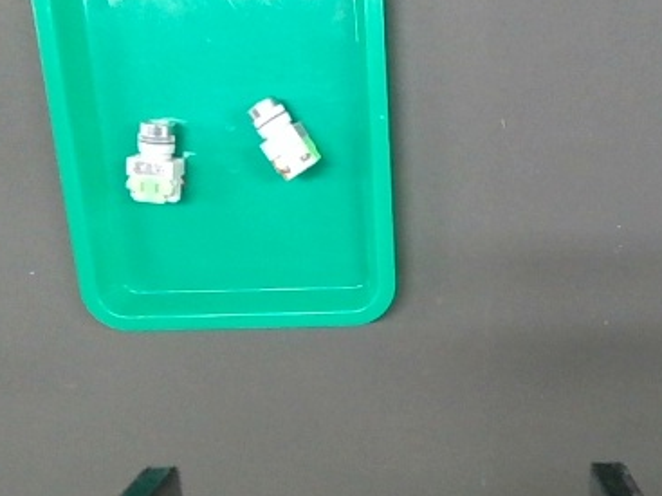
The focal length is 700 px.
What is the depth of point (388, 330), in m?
0.62
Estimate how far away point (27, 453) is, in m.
0.65
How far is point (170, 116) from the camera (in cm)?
57.1
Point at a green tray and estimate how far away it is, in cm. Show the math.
Position in the image: (184, 13)
Edges: (53, 121), (386, 106)
Apparent size = √((386 - 53)² + (121 - 106)²) = 333 px
Physical size ≈ 26.3 cm
Depth = focal length · physical size / apparent size = 700 · 26.3 / 333 = 55.3 cm
